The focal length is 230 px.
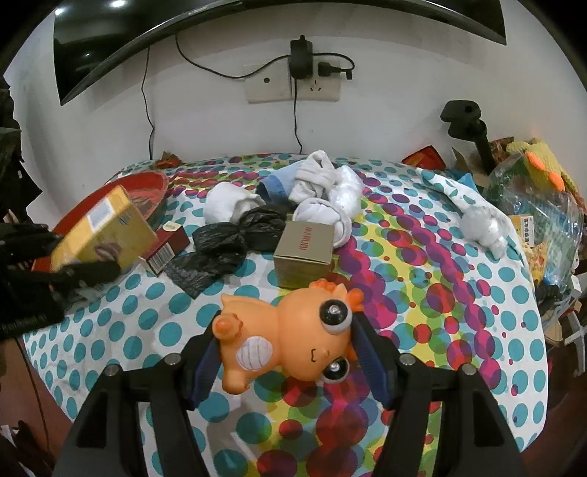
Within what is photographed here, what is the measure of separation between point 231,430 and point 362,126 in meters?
0.465

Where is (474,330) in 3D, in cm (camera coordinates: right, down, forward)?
(17.1, 7.1, 14.6)

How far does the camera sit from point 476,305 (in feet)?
0.535

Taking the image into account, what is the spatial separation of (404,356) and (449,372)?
0.88 inches

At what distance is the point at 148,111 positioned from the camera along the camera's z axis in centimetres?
37.5

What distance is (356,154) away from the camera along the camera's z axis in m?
0.397

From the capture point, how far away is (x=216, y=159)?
44.4 cm

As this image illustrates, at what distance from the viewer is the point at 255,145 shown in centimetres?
42.3

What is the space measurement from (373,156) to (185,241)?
14.48 inches

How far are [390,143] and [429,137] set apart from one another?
3.34 inches

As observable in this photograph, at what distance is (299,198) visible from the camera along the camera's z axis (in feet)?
0.822

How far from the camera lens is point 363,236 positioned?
24.3 centimetres

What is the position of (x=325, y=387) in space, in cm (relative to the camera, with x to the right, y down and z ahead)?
(2.6, 9.4, 13.7)

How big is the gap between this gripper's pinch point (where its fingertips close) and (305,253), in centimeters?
5.7

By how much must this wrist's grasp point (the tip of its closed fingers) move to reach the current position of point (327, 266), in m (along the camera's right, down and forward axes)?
(0.028, -0.027, 0.038)

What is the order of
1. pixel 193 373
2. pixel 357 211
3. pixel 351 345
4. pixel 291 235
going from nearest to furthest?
pixel 193 373 < pixel 351 345 < pixel 291 235 < pixel 357 211

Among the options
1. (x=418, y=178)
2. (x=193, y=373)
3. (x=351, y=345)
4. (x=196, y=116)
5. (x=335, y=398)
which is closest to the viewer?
(x=193, y=373)

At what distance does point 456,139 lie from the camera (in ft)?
1.027

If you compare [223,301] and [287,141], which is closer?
[223,301]

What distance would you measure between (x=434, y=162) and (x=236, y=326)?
461 millimetres

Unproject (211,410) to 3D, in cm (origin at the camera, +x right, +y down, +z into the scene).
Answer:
(-5.7, 11.3, 12.7)

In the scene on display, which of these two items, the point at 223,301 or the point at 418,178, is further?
the point at 418,178

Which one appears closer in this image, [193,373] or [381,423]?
[193,373]

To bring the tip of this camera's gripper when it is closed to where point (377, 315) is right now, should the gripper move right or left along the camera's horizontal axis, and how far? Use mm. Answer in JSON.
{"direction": "right", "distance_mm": 73}

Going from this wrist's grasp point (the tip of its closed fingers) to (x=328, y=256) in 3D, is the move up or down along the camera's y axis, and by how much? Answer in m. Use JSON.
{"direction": "up", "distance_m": 0.034}

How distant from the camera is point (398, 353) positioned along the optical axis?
7.4cm

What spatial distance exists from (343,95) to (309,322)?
391 mm
